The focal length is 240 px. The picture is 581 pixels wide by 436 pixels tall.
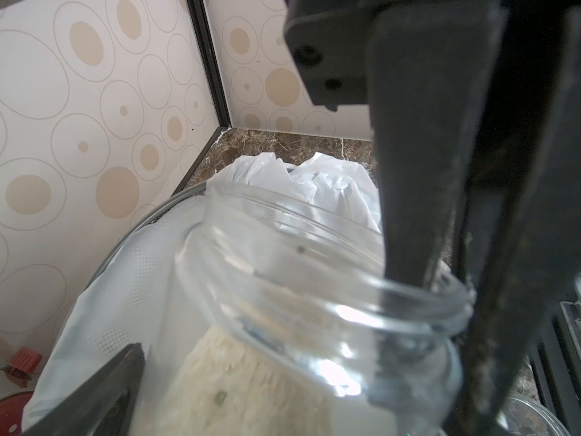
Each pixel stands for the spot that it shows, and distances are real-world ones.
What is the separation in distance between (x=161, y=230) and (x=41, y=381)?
117 mm

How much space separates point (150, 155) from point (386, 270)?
2.045ft

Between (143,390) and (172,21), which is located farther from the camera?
(172,21)

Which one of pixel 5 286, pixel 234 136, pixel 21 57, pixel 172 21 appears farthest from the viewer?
pixel 234 136

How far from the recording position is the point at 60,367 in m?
0.137

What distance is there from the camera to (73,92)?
37.0 cm

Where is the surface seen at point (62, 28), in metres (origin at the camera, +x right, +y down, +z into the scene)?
(-0.350, -0.273, 0.340)

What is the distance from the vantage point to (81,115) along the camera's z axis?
0.388 meters

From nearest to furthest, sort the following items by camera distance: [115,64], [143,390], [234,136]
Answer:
1. [143,390]
2. [115,64]
3. [234,136]

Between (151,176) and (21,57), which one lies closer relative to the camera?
(21,57)

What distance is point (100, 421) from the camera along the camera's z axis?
0.061 m

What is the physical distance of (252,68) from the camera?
0.687 m

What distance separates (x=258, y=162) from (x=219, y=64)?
2.095ft

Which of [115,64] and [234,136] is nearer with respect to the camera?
[115,64]

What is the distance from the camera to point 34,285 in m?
0.359

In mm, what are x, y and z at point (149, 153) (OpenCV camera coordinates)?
(-335, -142, 547)

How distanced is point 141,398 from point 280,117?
79.1 centimetres

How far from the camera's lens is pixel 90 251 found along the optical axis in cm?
44.6

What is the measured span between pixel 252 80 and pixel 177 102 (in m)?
0.231

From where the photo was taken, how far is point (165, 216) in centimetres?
21.0

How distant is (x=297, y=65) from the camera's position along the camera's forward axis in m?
0.065

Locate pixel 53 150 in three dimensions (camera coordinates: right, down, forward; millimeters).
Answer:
(-382, -102, 357)

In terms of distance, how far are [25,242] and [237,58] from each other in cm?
62.5
